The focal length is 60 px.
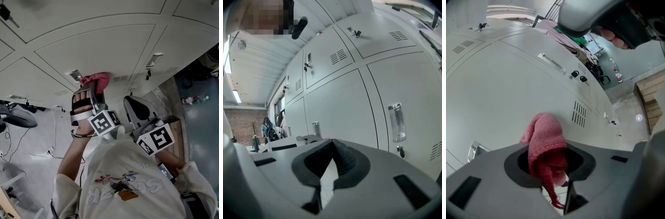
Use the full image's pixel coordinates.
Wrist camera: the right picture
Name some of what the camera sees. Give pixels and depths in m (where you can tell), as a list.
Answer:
- door (503, 86): 0.092 m
- cloth (543, 143)

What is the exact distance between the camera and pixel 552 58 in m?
0.19

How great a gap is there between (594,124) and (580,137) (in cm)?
10.5

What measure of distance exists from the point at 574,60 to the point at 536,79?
29.5 centimetres

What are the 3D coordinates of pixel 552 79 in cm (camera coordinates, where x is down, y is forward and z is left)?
(-8.0, 16.3, 0.7)

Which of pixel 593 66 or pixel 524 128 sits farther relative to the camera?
pixel 593 66

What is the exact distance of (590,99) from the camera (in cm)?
26.8

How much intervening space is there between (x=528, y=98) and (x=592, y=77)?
1.453 ft

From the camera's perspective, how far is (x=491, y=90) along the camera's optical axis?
0.255ft

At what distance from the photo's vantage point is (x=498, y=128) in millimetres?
75

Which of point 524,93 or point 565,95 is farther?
point 565,95

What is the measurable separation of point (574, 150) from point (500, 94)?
0.457 feet

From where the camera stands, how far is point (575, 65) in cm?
28.0

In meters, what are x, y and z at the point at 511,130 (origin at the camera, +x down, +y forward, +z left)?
(0.035, 0.087, 0.069)

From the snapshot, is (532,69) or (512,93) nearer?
(512,93)

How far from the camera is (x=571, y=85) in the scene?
207 mm

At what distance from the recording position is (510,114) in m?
0.09

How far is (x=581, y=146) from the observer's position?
0.07 m
